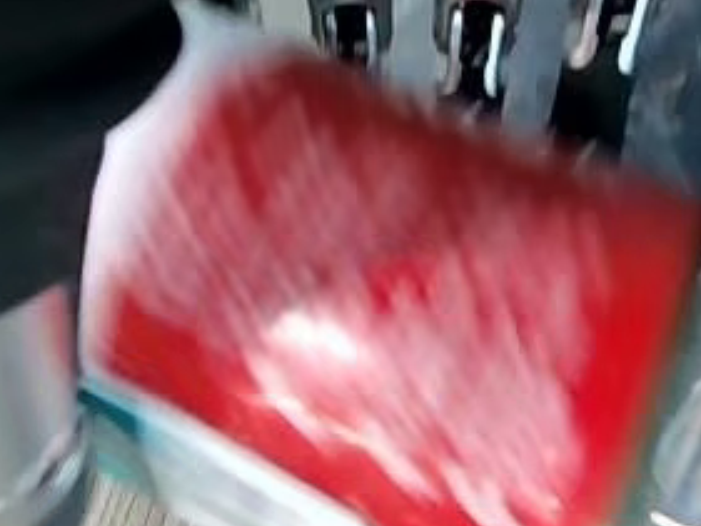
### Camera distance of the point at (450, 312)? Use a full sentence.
The camera sees the point at (450, 312) at a depth of 2.9 inches.

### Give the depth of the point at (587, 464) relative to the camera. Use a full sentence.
The range from the camera to the point at (587, 464) is 2.9 inches.

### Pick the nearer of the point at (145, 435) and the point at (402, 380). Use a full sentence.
Of the point at (145, 435) and the point at (402, 380), the lower depth value goes to the point at (402, 380).

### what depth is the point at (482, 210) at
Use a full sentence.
Seen from the camera, the point at (482, 210) lies at a depth of 2.9 inches.

